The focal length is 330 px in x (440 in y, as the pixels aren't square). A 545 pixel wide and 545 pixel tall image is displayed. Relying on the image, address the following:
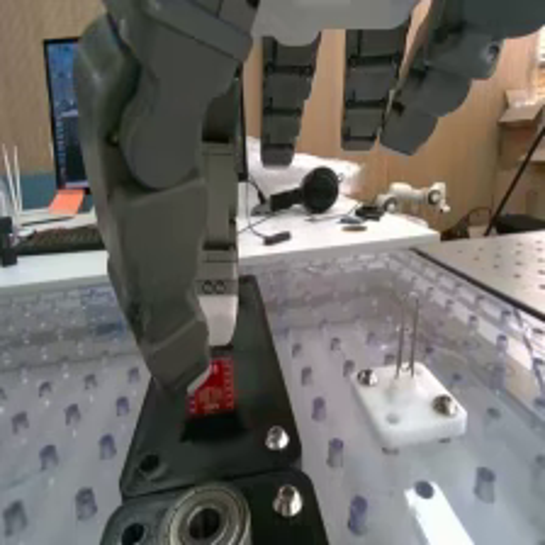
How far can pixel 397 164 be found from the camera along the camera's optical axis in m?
2.725

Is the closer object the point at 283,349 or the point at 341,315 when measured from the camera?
the point at 283,349

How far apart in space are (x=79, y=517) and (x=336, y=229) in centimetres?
71.4

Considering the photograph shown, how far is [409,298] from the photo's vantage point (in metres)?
0.271

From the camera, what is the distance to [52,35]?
237.5 cm

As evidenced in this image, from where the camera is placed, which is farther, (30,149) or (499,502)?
(30,149)

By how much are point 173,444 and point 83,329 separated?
0.536 ft

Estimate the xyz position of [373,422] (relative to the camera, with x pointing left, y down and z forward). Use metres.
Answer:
(-0.043, 0.050, 0.147)

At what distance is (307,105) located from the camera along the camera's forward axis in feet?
8.089

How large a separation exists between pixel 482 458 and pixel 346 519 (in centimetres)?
6.2

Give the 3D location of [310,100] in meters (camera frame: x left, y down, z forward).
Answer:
(-0.252, -0.951, 2.462)

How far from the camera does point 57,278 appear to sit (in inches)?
23.89

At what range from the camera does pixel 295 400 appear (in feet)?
0.566

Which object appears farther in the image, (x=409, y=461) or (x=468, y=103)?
(x=468, y=103)

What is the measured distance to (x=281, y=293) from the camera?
29.6 centimetres

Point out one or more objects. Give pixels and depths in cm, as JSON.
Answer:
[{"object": "black fixture", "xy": [261, 390], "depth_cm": 16.5}, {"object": "small red pcb board", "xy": [217, 388], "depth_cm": 14.7}, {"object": "white block", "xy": [409, 402], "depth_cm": 15.1}]

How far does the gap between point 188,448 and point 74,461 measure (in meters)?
0.056

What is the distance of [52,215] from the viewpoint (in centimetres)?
119.6
